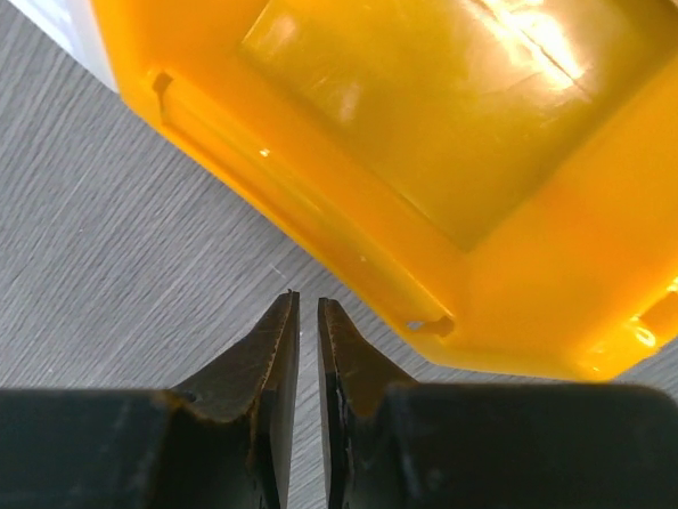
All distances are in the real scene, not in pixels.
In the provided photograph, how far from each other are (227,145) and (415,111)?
6.2cm

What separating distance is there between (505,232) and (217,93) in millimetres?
95

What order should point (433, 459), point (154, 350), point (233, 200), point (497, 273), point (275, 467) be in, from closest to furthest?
point (433, 459) → point (275, 467) → point (497, 273) → point (233, 200) → point (154, 350)

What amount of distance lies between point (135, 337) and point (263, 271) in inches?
2.68

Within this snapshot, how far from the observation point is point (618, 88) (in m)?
0.14

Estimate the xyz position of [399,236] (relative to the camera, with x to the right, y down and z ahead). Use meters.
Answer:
(0.017, -0.005, 0.138)

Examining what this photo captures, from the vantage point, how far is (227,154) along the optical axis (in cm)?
12.4

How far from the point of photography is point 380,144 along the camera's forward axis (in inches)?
6.22

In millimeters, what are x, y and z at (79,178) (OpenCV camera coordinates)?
(-100, -29, 183)

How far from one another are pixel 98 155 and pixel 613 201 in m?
0.17

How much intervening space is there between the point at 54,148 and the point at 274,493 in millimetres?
157

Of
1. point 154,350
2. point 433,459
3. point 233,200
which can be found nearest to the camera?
point 433,459

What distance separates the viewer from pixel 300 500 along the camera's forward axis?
21.7 cm

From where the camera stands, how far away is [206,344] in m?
0.20

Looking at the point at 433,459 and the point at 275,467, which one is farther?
the point at 275,467

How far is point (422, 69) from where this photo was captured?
0.15 meters

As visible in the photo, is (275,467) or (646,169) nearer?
(275,467)

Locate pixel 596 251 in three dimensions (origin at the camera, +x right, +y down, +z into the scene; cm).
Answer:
(6.0, -0.1, 11.8)

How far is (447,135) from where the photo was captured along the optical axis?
0.506ft

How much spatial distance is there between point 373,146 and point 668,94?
0.259 feet

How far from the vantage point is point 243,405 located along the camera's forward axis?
69 mm

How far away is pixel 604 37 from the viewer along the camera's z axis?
0.455ft

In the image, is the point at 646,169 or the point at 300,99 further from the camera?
the point at 300,99
